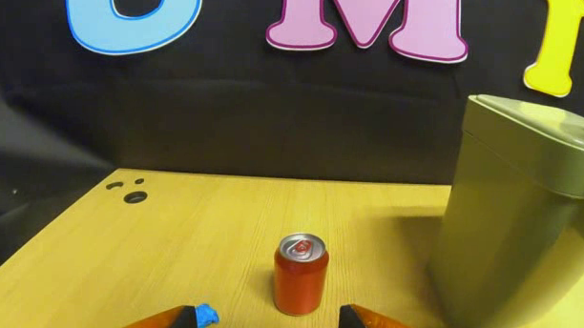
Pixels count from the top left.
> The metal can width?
About 56 mm.
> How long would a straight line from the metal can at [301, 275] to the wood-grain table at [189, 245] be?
About 236 mm.
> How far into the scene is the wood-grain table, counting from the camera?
About 485 mm.
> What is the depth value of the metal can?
About 317 mm.
